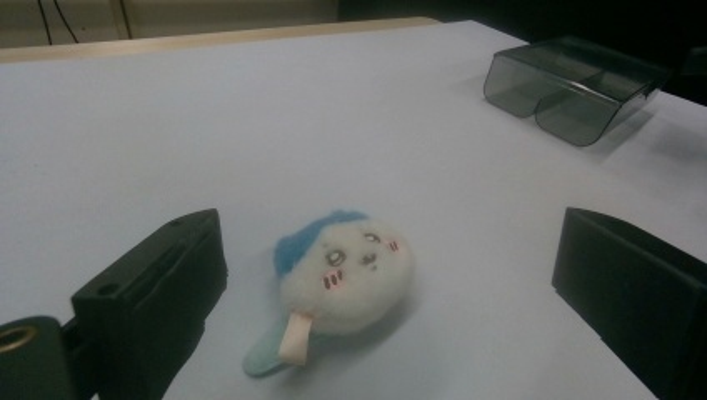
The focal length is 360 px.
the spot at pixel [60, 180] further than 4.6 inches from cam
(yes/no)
yes
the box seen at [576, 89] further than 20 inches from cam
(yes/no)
no
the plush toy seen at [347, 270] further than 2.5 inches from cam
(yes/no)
yes
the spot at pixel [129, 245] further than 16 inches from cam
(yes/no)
no
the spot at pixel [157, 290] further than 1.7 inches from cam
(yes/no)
yes
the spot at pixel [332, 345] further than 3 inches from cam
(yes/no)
yes
